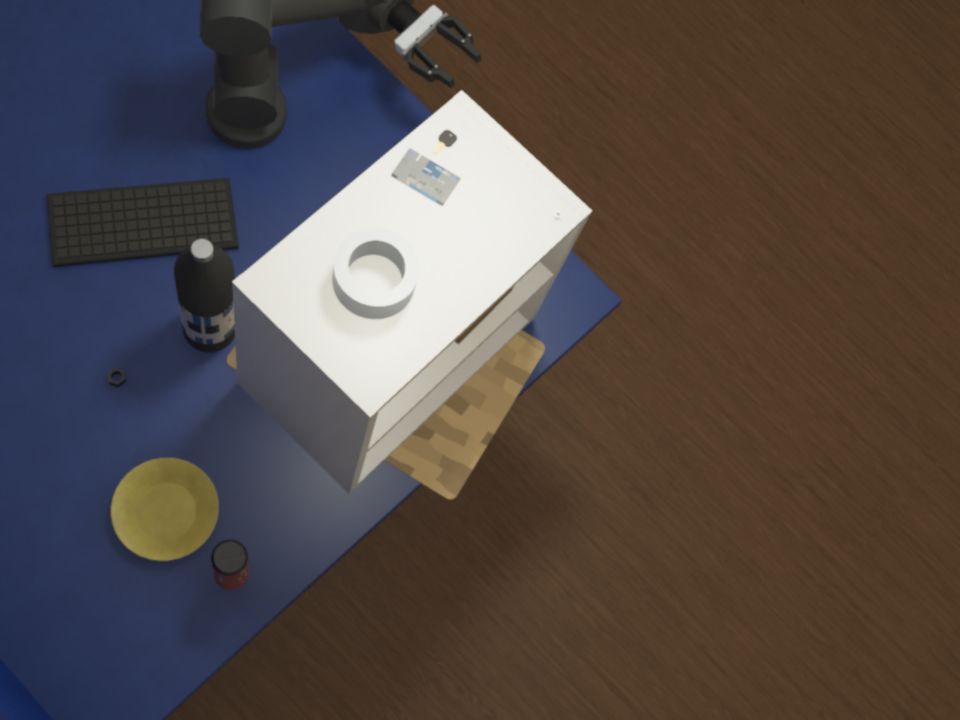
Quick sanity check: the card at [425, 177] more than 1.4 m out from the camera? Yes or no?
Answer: Yes
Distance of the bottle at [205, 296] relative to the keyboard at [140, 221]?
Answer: Somewhere around 0.33 m.
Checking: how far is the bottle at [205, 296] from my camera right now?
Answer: That's 1.89 m.
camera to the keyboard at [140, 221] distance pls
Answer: 2.14 m, roughly.
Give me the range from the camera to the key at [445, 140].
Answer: I'd estimate 1.83 m.
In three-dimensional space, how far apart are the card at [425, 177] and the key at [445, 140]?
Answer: Best guess: 0.07 m.
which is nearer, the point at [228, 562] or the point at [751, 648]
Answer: Looks like the point at [228, 562].
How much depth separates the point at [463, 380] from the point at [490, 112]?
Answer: By about 1.10 m.
